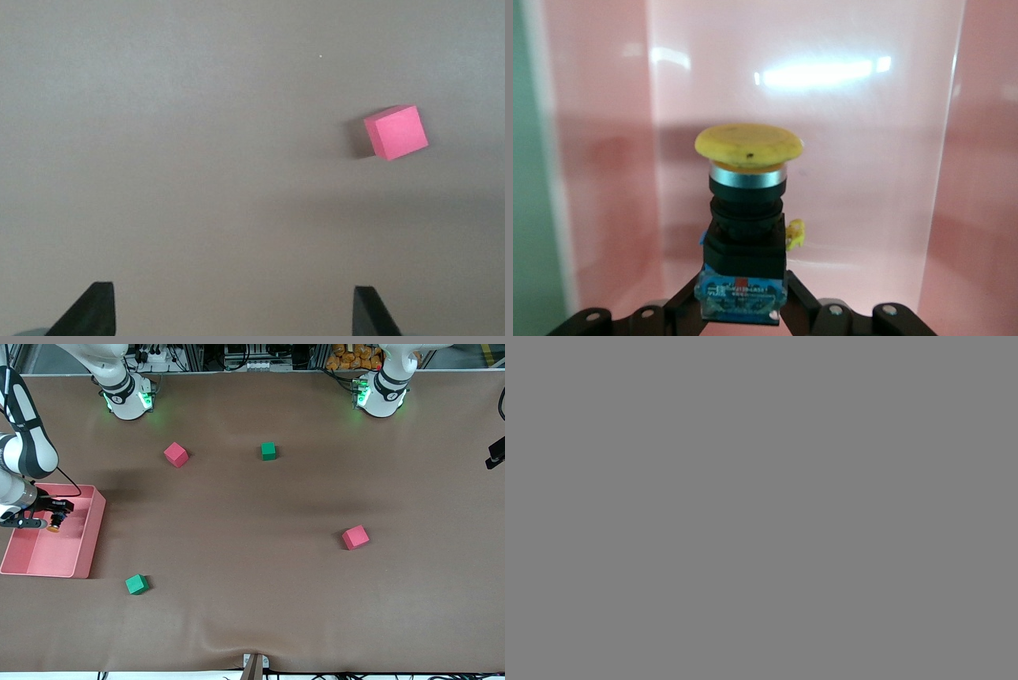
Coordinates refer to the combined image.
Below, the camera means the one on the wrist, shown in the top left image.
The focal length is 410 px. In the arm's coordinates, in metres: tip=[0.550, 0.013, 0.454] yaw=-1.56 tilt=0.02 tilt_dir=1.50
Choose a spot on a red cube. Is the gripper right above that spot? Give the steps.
Red cube: pixel (395, 131)
Spot straight below the gripper: (258, 169)
Gap right in the picture ≈ 0.191 m
Gap up in the picture ≈ 0.056 m
Picture right, in the arm's axes = (cos(yaw), sin(yaw)) = (cos(-1.56), sin(-1.56)) = (0.011, -1.000)
Picture up, in the arm's axes = (-sin(yaw), cos(yaw)) = (1.000, 0.011)
Move = gap right × picture right + gap up × picture up = 0.191 × (0.011, -1.000) + 0.056 × (1.000, 0.011) = (0.058, -0.190) m
Goal = tip + move = (0.550, 0.013) + (0.058, -0.190) = (0.608, -0.177) m
Length of the move = √(0.058² + (-0.190)²) = 0.199 m
Lined up (within 0.02 m)? 0.199 ≥ 0.02, so no
